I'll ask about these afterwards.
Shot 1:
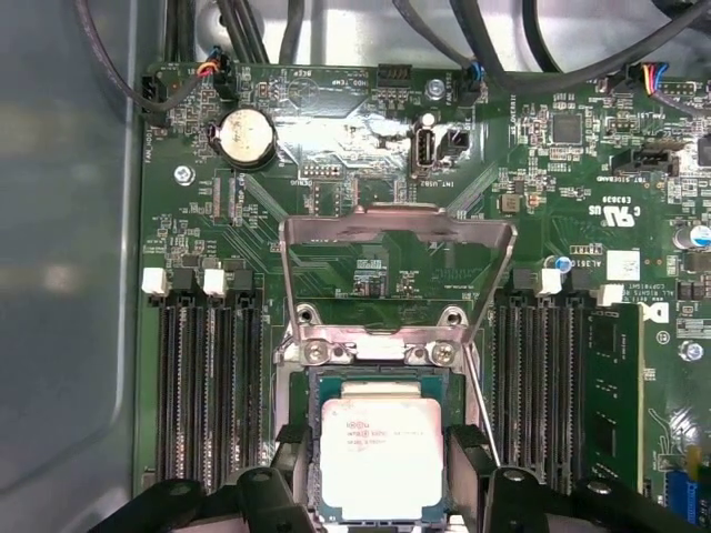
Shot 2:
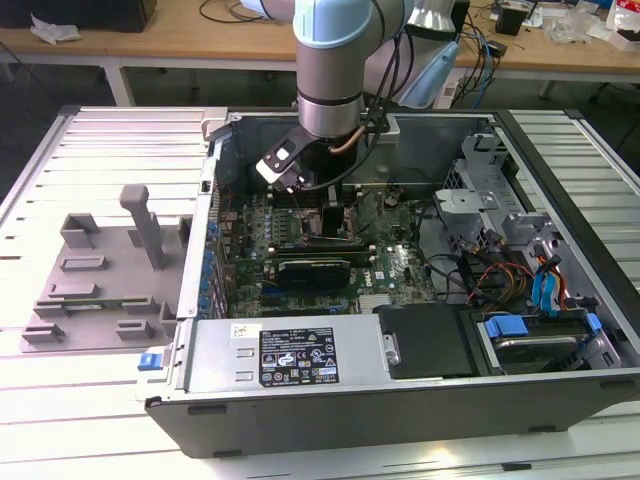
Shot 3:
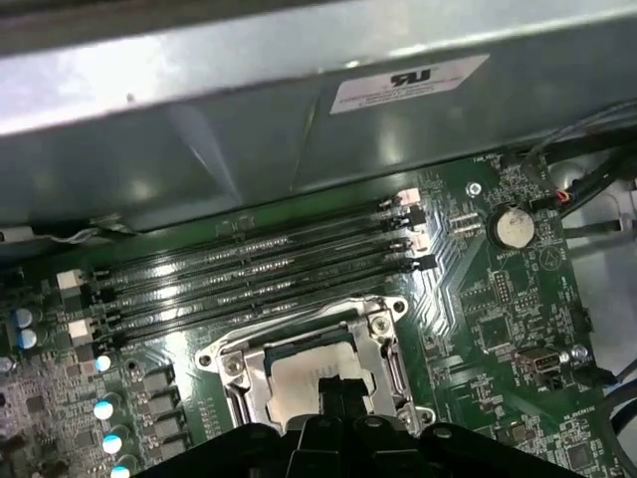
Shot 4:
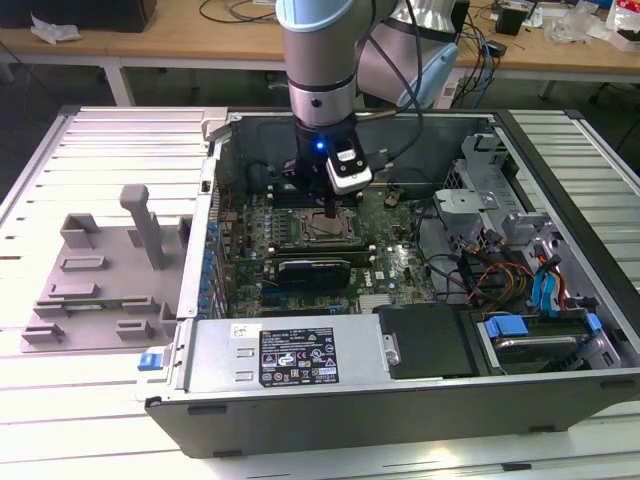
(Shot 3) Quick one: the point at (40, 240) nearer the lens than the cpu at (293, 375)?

yes

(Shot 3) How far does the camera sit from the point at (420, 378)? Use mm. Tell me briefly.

That's 194 millimetres.

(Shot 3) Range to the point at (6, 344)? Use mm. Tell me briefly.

It's roughly 173 millimetres from the lens.

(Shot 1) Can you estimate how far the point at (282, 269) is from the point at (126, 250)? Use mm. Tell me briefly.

Best guess: 57 millimetres.

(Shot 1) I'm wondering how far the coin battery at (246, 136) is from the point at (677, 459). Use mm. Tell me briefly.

Estimated: 205 millimetres.

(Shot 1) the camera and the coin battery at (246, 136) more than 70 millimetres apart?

yes

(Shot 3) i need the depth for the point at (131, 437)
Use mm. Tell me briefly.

It's 178 millimetres away.

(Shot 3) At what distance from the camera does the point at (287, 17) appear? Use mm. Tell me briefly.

About 38 millimetres.

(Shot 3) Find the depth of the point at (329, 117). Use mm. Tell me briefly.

Roughly 90 millimetres from the viewpoint.

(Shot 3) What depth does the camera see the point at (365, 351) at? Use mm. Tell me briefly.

Its depth is about 184 millimetres.

